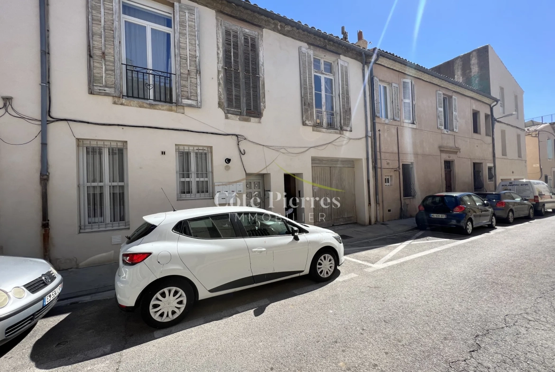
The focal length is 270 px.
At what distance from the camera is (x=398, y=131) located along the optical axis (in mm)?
12086

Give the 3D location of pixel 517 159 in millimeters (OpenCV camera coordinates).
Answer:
(18088, -2004, 20047)

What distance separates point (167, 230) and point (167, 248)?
0.26 metres

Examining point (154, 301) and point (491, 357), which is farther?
point (154, 301)

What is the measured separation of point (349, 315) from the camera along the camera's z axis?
3.47 meters

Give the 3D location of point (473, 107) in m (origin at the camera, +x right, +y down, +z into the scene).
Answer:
(12.20, -4.87, 16.53)

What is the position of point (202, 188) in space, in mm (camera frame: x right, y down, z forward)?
(-2093, 66, 7445)

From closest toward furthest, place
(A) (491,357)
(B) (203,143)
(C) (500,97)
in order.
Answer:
(A) (491,357), (B) (203,143), (C) (500,97)

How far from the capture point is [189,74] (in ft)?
23.3

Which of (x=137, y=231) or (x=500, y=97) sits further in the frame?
(x=500, y=97)

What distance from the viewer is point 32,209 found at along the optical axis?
5.48 metres

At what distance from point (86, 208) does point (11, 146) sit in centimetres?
180

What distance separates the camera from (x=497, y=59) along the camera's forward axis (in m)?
19.0

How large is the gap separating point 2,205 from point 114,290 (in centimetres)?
292

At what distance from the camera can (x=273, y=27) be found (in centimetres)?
862

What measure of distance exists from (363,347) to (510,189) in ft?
50.9

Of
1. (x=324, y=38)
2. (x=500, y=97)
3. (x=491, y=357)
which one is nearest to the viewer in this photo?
(x=491, y=357)

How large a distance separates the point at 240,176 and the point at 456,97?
564 inches

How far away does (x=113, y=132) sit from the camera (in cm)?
623

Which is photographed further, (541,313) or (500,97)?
(500,97)

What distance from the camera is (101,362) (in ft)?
8.92

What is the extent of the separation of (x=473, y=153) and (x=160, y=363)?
757 inches

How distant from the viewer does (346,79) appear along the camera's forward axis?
10.4m
